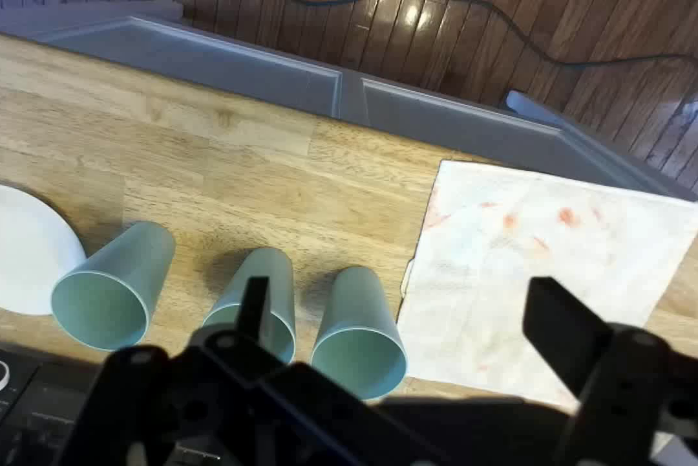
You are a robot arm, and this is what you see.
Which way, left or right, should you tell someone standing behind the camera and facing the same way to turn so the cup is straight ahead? Left.
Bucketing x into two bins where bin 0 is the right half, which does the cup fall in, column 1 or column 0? Column 1.
